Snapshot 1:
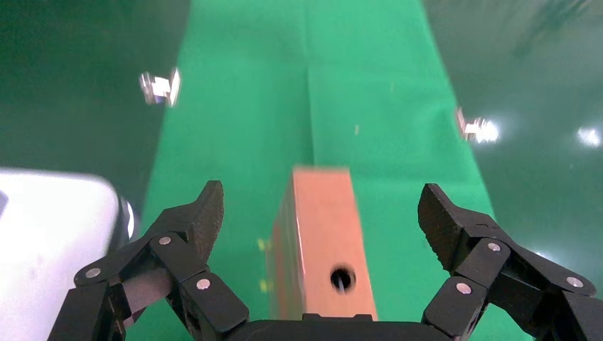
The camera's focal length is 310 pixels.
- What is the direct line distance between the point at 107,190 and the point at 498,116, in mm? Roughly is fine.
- 748 mm
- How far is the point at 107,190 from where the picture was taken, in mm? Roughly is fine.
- 494 mm
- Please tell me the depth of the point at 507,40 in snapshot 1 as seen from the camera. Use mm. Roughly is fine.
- 765 mm
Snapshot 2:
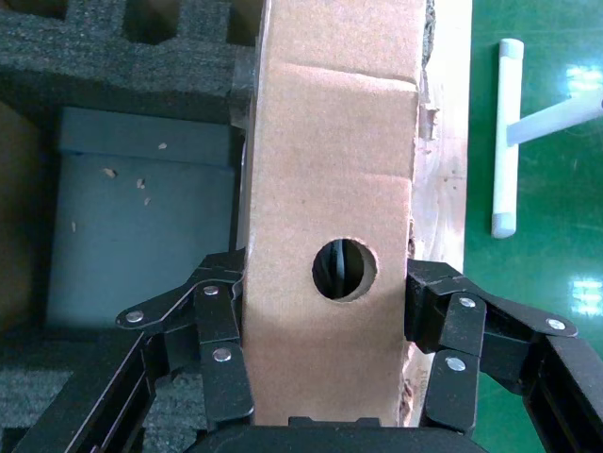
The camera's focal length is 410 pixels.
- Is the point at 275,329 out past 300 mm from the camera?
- No
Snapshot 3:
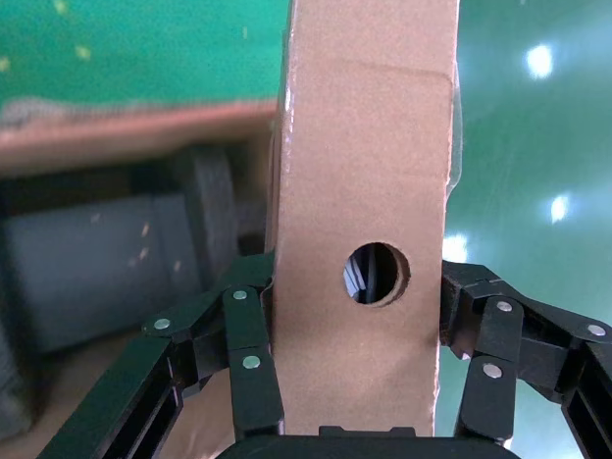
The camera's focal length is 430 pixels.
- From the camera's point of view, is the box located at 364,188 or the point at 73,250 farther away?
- The point at 73,250
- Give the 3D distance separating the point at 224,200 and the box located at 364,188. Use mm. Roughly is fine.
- 397 mm
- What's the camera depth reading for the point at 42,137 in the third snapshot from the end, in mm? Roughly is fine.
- 530 mm
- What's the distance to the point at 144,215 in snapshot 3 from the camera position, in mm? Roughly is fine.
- 541 mm
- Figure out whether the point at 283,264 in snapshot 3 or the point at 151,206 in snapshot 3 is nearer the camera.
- The point at 283,264 in snapshot 3
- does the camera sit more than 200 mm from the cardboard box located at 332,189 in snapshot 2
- No
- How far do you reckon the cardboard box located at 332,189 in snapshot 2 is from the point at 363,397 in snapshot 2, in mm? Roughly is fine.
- 66 mm
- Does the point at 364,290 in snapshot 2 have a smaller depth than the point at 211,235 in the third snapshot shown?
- Yes
